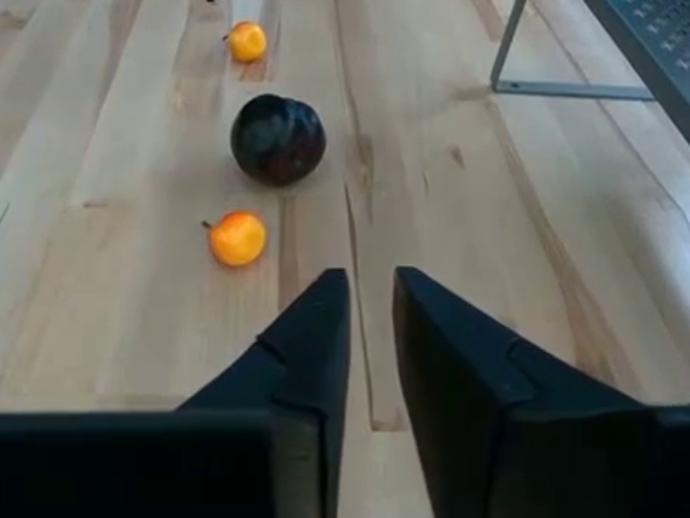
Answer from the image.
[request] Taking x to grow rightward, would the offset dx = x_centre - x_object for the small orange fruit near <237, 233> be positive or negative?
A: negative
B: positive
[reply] B
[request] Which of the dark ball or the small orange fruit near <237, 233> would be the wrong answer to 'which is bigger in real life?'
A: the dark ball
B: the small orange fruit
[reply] B
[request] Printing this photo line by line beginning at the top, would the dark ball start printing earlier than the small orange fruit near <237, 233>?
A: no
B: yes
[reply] B
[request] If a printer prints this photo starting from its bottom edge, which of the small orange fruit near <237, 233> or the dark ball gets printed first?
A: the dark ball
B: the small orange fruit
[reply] B
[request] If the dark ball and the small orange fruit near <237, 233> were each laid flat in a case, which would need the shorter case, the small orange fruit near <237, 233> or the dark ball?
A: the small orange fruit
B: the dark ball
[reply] A
